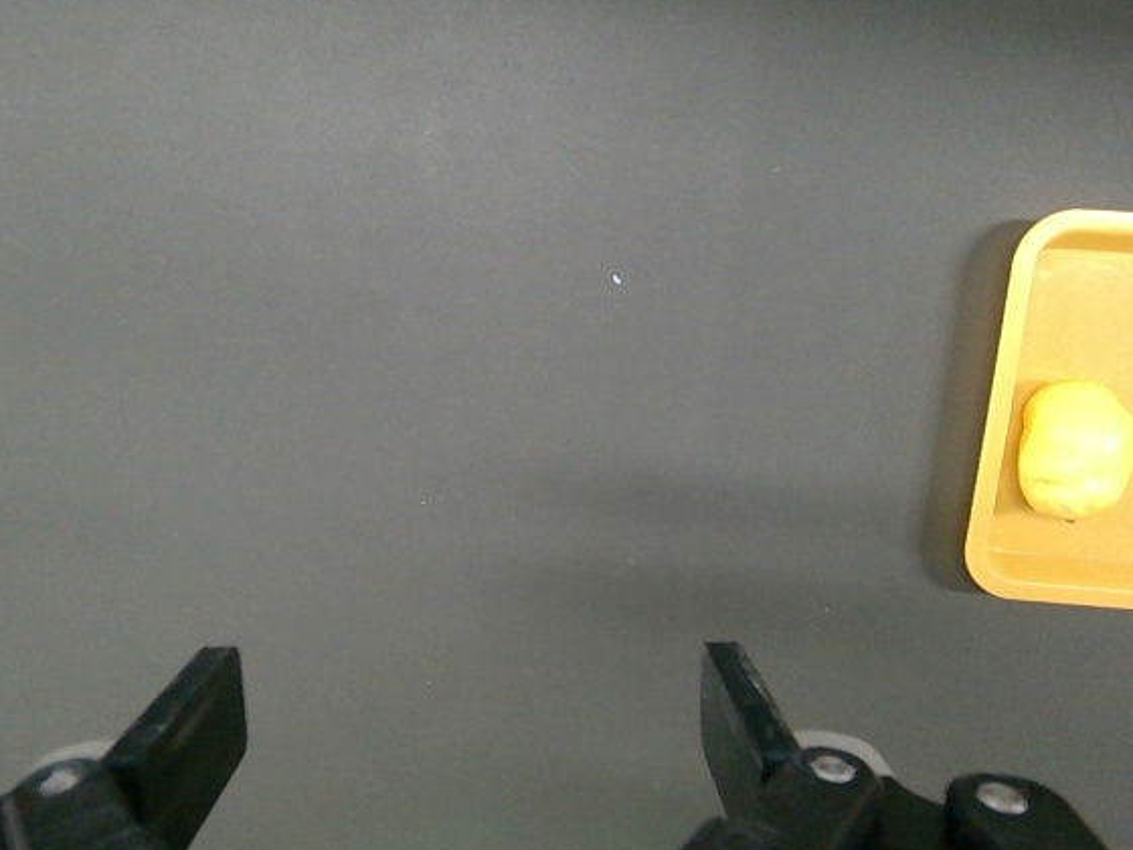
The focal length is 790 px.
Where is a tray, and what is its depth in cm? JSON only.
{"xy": [1087, 284], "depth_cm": 52.5}
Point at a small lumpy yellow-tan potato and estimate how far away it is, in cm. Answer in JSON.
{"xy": [1077, 456], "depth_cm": 49.4}
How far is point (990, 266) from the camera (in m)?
0.529
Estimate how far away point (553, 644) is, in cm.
59.5
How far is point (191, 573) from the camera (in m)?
0.605
